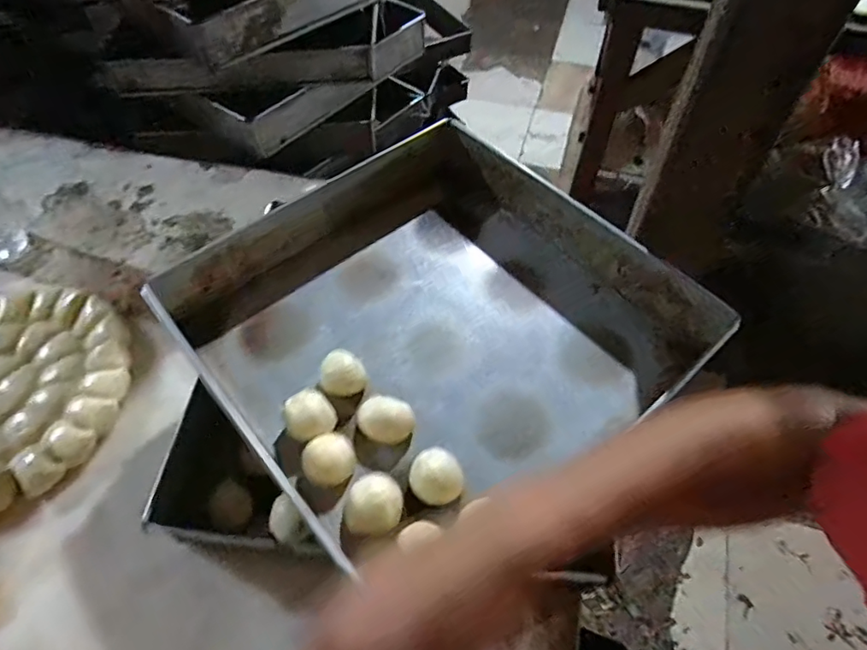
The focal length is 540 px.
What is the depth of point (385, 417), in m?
0.504
